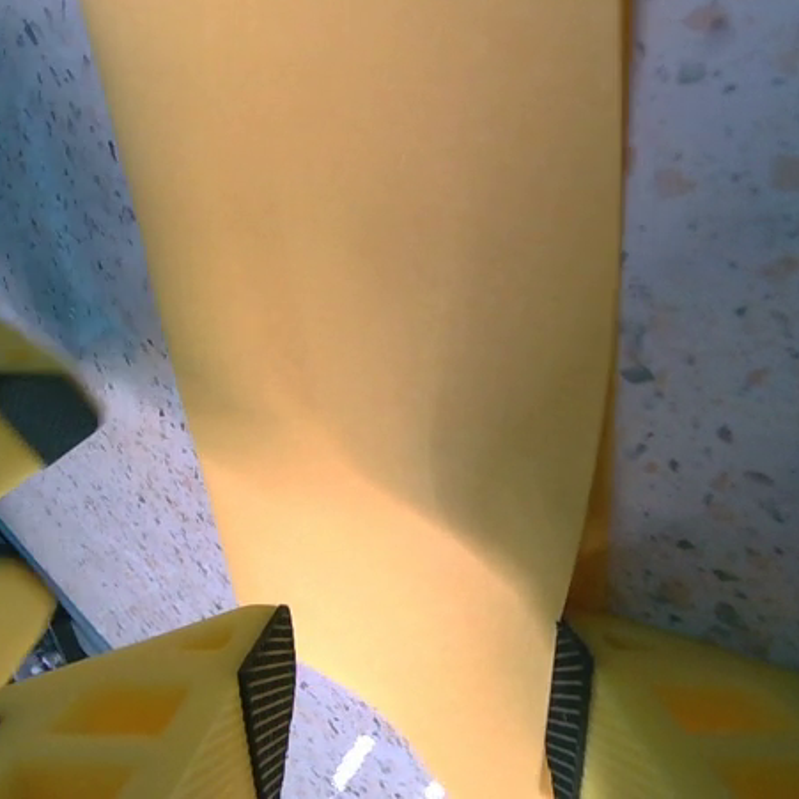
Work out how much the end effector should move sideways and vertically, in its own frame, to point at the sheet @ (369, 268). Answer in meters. Go 0.01 meters left and 0.05 meters up.
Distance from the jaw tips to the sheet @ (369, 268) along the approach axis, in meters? Something like 0.02 meters.
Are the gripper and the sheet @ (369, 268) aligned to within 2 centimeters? no
